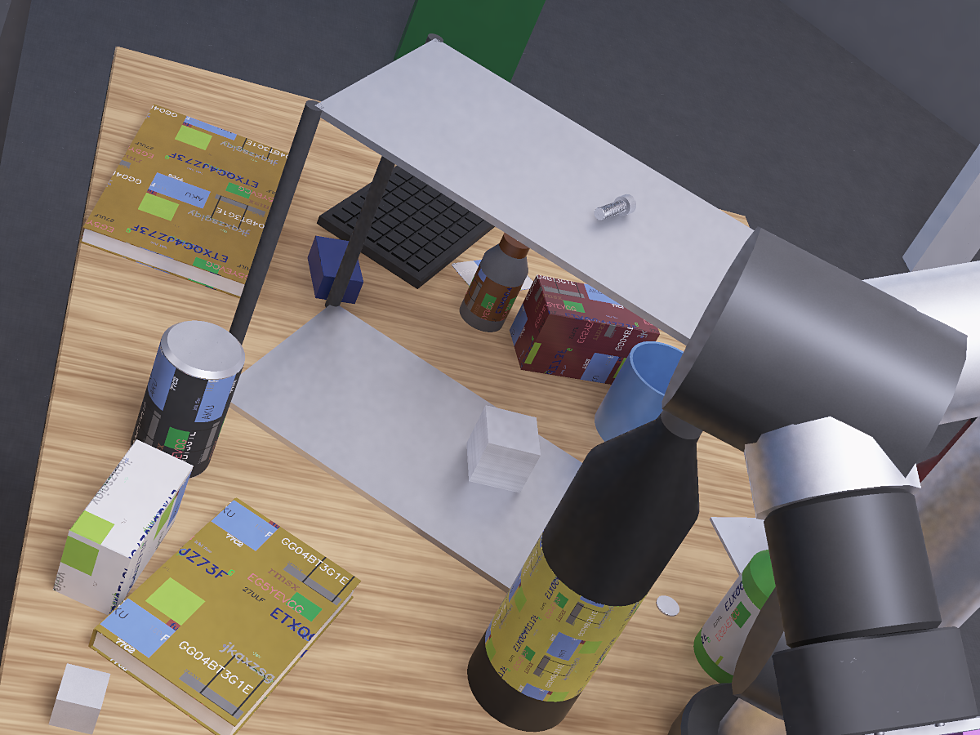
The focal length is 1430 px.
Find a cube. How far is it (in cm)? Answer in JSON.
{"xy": [503, 449], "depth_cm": 125.5}
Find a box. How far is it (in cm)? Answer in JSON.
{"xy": [122, 527], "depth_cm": 101.4}
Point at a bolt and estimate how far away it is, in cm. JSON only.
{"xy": [616, 207], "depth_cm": 109.4}
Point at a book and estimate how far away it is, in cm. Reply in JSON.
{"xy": [188, 201], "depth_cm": 141.4}
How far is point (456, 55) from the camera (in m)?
1.21
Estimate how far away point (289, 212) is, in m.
1.50
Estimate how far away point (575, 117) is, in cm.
349.9
